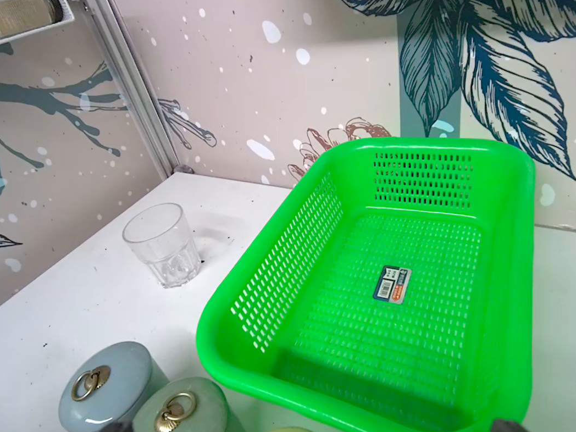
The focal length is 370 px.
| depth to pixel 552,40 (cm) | 40.1 |
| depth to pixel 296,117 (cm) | 64.3 |
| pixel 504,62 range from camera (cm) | 43.7 |
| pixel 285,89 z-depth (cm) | 62.6 |
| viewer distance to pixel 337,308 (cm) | 42.9 |
